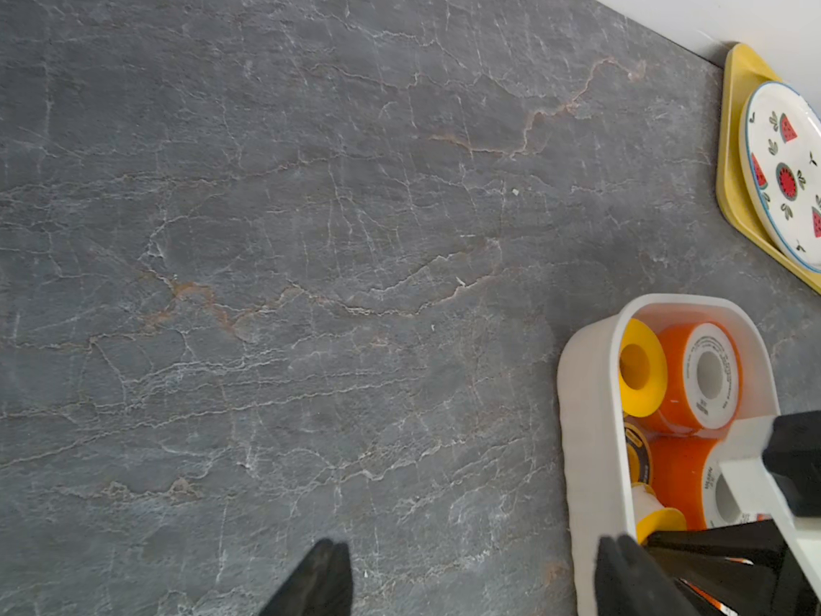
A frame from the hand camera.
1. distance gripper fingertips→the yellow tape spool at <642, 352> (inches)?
9.7 inches
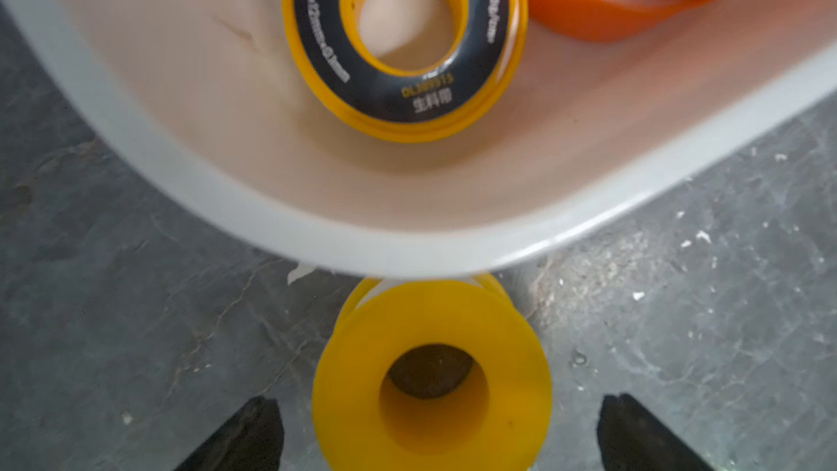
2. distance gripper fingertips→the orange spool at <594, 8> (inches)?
3.9 inches
